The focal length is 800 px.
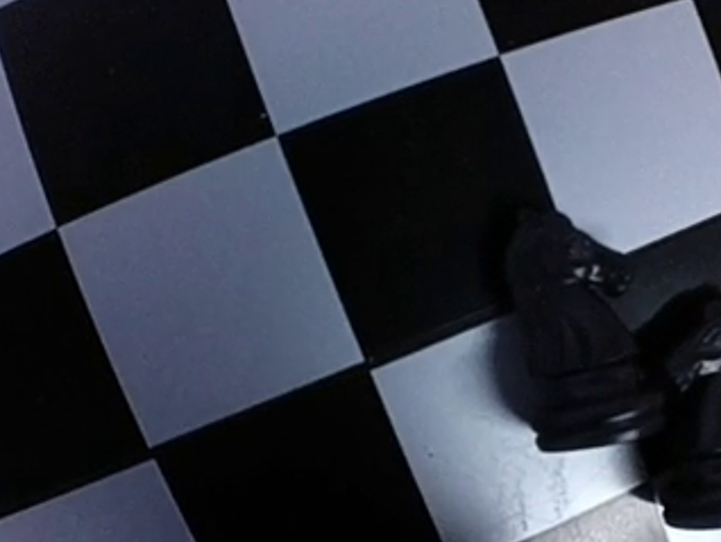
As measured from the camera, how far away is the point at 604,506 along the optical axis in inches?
4.31

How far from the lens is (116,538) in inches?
4.12

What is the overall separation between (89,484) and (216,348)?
27 mm

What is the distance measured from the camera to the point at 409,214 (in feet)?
0.34

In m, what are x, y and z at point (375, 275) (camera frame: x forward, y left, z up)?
(0.105, -0.002, -0.001)

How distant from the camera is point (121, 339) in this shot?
0.338 ft

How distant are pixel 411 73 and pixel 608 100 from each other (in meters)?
0.03

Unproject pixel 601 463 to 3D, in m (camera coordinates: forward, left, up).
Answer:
(0.109, -0.034, -0.028)

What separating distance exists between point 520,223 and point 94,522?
0.233ft

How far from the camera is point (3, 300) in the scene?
10.2cm

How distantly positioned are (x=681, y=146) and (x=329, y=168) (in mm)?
50

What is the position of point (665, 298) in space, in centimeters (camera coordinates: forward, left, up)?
(10.8, -4.3, -0.4)

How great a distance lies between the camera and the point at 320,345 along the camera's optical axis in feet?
0.34

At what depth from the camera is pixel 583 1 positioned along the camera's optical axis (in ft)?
0.34

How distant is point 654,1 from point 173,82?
0.07 metres

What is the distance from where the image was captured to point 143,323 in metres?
0.10

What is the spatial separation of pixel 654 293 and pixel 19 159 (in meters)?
0.09

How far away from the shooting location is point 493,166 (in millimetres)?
105
